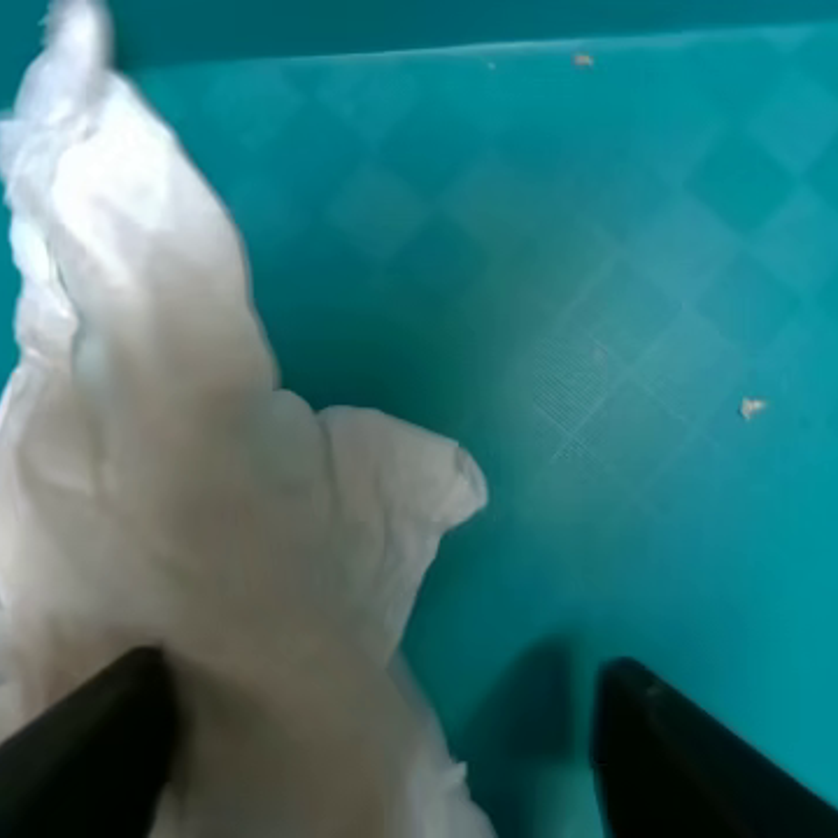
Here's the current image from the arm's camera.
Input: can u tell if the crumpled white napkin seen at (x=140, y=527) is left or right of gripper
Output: From what I can see, left.
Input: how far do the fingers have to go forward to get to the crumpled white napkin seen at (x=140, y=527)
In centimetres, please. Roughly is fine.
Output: Estimated 1 centimetre.
